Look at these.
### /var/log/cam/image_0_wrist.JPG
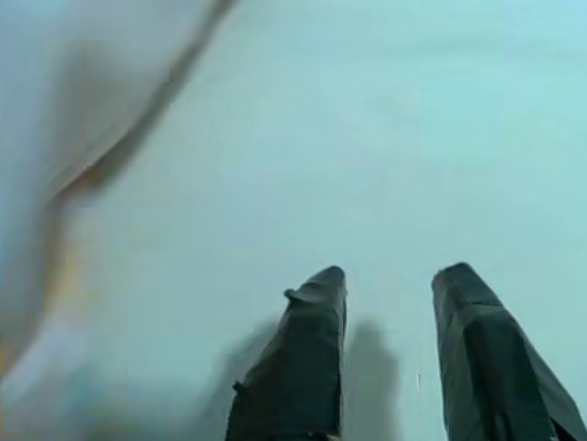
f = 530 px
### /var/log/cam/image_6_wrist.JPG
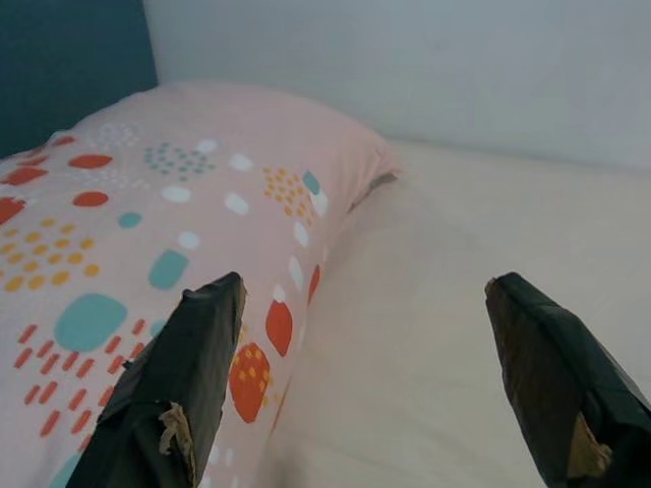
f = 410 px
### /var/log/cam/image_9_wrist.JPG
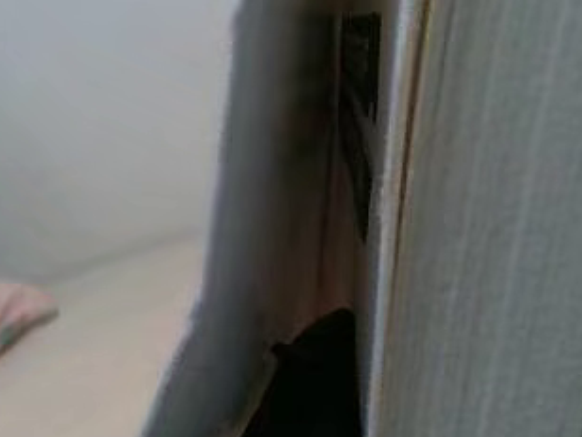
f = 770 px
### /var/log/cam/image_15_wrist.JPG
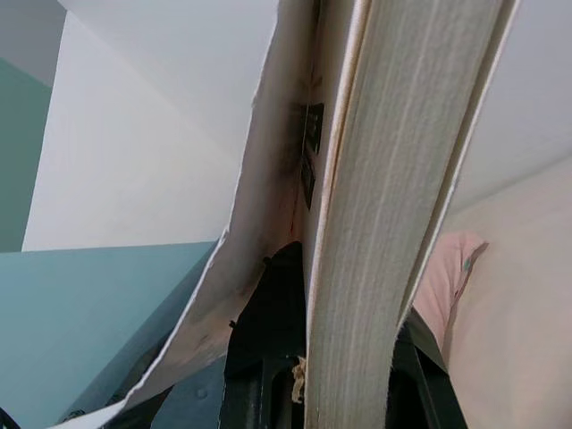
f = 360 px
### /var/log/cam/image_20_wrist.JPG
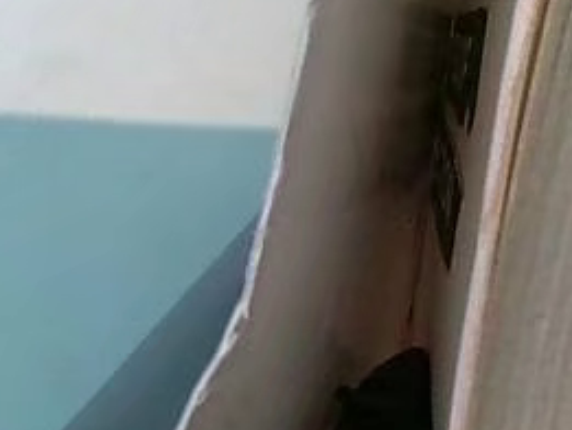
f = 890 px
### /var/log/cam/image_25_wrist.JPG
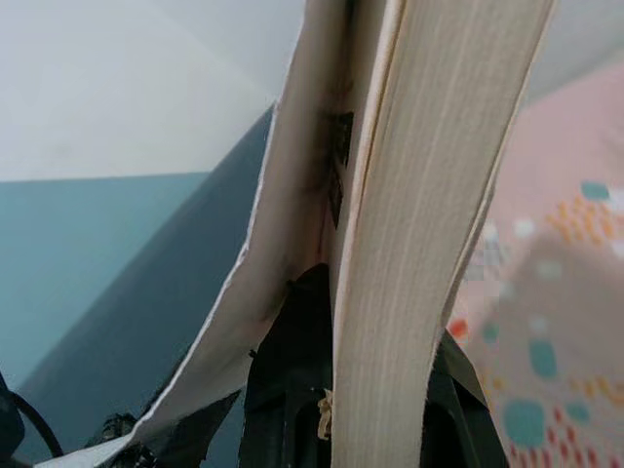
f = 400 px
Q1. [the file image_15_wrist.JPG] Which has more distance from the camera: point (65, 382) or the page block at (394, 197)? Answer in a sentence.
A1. My answer is point (65, 382).

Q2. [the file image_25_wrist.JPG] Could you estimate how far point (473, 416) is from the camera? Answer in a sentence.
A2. The depth is 6.7 centimeters.

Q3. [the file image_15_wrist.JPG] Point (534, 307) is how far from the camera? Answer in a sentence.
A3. Point (534, 307) sits about 60.5 centimeters away.

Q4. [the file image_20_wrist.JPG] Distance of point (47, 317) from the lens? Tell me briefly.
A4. Depth: 83.5 centimeters.

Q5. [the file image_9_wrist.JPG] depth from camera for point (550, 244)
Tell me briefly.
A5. 5.7 centimeters from the camera.

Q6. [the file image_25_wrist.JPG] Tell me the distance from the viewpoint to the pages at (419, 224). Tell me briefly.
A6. Somewhere near 5.8 centimeters.

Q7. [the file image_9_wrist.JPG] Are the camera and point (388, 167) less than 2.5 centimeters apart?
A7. no

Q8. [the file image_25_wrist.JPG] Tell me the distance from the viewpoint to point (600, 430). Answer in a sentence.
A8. It's 32.0 centimeters away.

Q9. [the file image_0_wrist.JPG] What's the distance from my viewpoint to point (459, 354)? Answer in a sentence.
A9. It's roughly 8.0 centimeters from the lens.

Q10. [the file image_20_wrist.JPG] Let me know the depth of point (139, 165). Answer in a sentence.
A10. Point (139, 165) sits about 90.2 centimeters away.

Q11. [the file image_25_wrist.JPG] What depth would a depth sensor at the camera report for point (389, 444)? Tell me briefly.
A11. About 6.1 centimeters from the camera.

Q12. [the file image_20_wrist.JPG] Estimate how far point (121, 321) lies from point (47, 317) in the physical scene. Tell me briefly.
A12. Around 6.5 centimeters, point to point.

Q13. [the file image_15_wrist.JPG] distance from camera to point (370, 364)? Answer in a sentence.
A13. That's 6.1 centimeters.

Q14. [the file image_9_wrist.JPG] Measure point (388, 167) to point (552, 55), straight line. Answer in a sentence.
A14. They're about 1.4 centimeters apart.

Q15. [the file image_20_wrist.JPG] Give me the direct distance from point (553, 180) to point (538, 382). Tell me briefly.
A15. 1.3 centimeters

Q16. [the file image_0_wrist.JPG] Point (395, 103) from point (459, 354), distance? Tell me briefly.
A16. Somewhere around 14.3 centimeters.

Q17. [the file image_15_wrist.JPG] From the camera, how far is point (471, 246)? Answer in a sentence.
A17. Point (471, 246) sits about 78.2 centimeters away.

